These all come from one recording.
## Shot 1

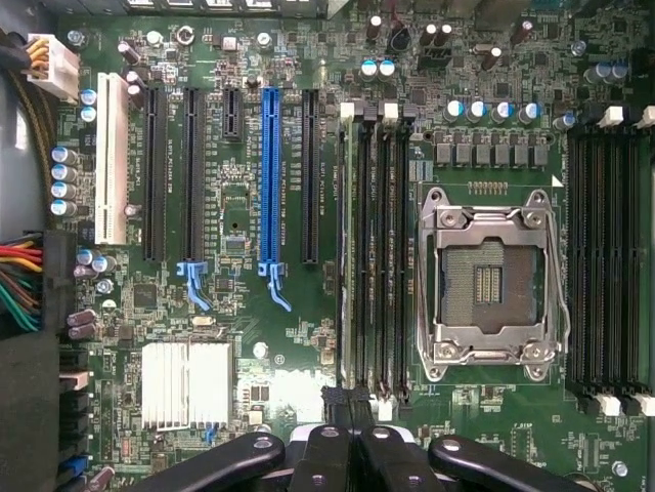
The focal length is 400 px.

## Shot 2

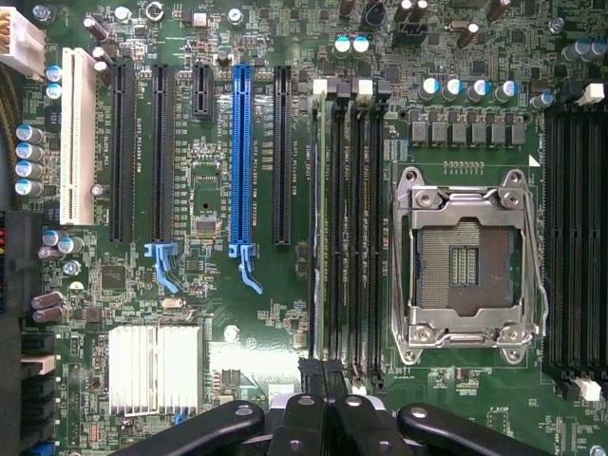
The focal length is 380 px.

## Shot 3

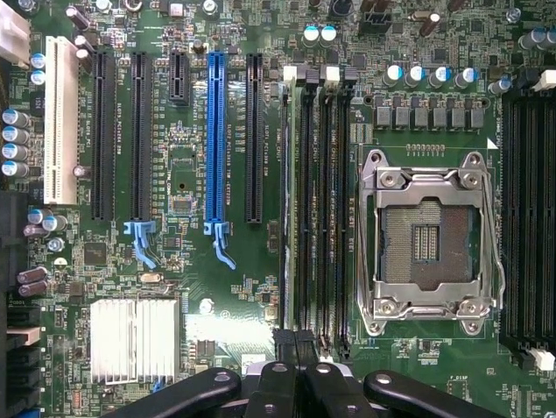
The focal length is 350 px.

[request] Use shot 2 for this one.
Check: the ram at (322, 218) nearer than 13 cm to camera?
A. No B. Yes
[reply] A. No
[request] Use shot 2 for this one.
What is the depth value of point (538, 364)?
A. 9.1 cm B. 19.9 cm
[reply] B. 19.9 cm
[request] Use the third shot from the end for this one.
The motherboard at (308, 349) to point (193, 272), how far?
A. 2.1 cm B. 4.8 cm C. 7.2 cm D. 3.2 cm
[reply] C. 7.2 cm
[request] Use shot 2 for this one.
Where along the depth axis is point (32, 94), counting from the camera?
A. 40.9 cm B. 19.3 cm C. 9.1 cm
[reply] B. 19.3 cm
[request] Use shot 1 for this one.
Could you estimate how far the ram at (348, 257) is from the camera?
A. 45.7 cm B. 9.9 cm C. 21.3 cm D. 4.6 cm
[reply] C. 21.3 cm
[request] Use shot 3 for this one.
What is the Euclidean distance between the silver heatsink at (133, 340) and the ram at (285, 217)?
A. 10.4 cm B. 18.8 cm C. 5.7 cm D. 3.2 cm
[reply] A. 10.4 cm
